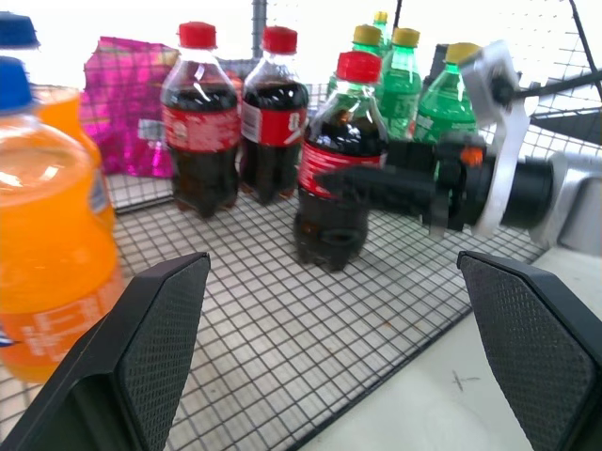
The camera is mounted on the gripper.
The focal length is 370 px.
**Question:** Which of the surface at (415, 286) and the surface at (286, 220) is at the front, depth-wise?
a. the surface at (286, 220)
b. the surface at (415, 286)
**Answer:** b. the surface at (415, 286)

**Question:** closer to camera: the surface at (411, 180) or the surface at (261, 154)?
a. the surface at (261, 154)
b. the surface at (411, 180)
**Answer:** b. the surface at (411, 180)

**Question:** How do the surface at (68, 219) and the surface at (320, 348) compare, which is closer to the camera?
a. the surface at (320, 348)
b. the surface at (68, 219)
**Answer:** b. the surface at (68, 219)

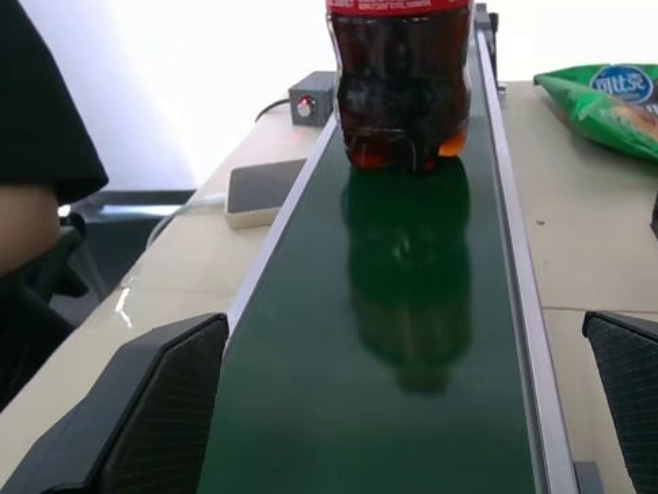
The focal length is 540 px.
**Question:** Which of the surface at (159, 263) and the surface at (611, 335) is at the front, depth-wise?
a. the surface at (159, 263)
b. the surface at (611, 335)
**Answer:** b. the surface at (611, 335)

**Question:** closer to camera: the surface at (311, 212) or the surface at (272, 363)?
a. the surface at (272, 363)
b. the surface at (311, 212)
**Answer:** a. the surface at (272, 363)

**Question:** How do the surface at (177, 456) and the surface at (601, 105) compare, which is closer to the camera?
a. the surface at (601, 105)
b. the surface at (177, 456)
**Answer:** b. the surface at (177, 456)

